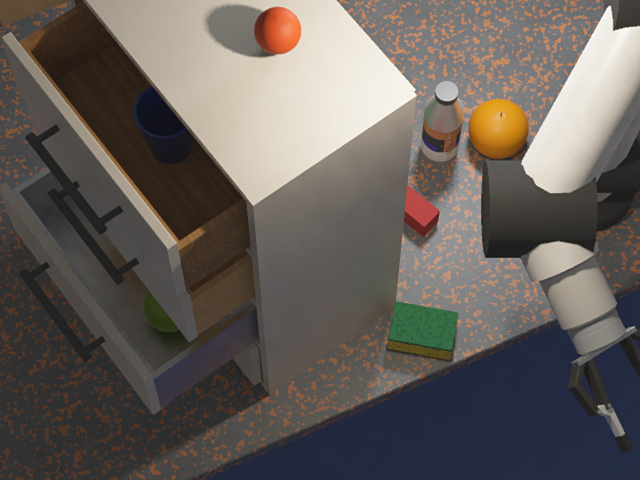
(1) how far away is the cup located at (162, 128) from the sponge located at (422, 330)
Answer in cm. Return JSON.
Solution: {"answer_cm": 53}
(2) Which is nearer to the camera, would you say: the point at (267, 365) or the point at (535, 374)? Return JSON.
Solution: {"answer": "point at (267, 365)"}
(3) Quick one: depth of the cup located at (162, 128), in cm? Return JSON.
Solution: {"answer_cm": 195}
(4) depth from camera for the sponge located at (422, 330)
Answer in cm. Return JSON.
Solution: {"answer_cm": 230}
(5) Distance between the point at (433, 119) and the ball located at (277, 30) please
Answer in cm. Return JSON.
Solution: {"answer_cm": 57}
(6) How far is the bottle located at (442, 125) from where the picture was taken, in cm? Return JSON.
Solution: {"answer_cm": 233}
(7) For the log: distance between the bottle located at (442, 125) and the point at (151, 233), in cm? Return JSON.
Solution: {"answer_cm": 66}
